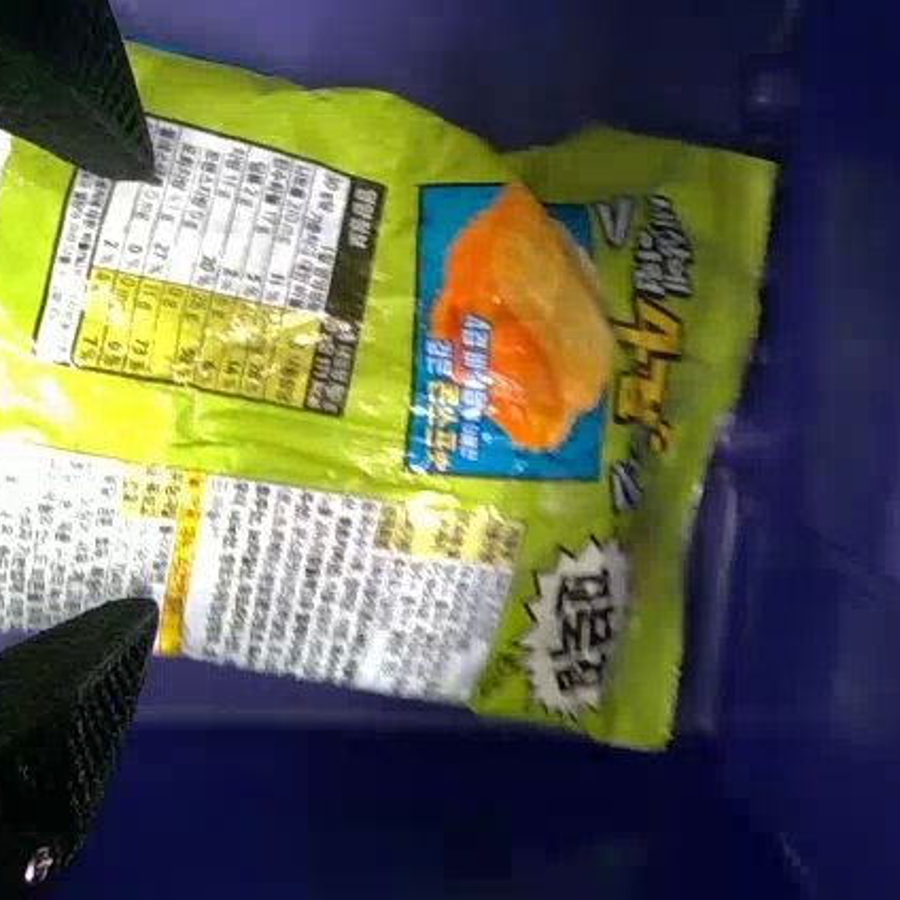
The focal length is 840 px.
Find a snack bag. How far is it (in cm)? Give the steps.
Pixel: (330, 495)
Opposite edges: (240, 667), (290, 83)
Span in pixels = √((290 − 240)² + (667 − 83)²) = 586 px
Real span ≈ 13.8 cm
Distance from the camera = focal length × real span / span in pixels = 840 × 13.8 / 586 = 19.8 cm
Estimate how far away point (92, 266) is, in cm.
17.9
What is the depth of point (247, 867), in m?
0.197
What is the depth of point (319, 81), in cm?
22.5
